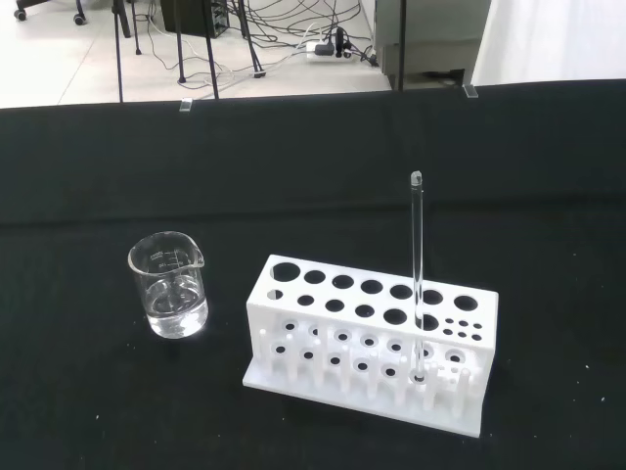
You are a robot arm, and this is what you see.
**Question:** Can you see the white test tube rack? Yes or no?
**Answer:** yes

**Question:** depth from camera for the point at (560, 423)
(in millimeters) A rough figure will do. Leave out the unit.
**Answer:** 556

